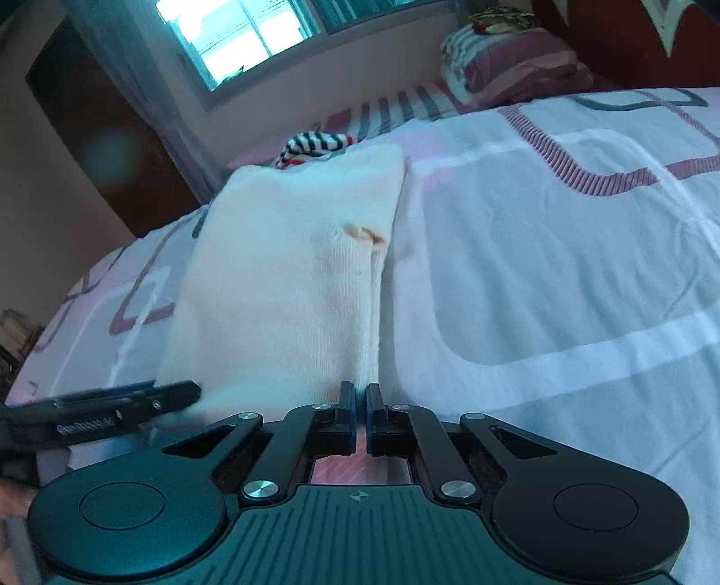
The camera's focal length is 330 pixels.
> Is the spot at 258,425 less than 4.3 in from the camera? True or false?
true
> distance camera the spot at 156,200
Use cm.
It's 202.9 cm away.
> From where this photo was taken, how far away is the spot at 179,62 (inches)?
54.9 in, roughly.
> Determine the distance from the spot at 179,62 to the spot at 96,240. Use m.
Estimated: 1.501 m.
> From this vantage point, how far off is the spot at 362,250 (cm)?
Close to 18.8 cm.
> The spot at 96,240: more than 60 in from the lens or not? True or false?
true
